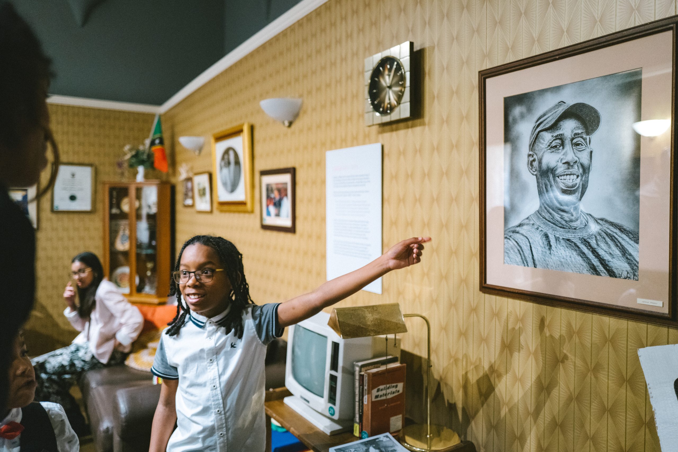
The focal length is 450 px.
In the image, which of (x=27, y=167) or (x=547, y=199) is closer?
(x=27, y=167)

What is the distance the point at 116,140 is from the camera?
541cm

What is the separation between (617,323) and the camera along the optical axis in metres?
1.31

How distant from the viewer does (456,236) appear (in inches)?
70.6

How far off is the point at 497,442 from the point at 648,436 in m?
0.54

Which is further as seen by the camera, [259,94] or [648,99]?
[259,94]

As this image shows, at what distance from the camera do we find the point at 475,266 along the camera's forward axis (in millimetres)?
1724

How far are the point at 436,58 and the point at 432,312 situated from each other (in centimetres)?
107

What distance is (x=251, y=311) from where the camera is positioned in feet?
5.08

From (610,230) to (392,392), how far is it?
980 mm

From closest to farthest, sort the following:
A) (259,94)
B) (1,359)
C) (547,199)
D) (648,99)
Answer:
(1,359), (648,99), (547,199), (259,94)

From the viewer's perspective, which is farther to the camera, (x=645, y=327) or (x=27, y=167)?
(x=645, y=327)

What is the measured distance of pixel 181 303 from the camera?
170 centimetres

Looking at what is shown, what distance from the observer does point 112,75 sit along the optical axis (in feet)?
16.4

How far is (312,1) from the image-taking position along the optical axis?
2646 mm

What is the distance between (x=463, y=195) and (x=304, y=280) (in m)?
1.33

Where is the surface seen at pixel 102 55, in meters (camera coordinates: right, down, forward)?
(-2.55, -1.83, 4.82)

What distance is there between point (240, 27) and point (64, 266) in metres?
3.32

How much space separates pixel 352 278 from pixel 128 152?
4.94 meters

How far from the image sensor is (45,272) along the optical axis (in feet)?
16.4

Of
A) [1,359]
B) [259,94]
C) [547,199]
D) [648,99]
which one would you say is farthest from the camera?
[259,94]

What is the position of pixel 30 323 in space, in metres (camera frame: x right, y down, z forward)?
(-3.42, 1.09, 4.96)

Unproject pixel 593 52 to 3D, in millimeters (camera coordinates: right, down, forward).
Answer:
(755, -514, 1328)
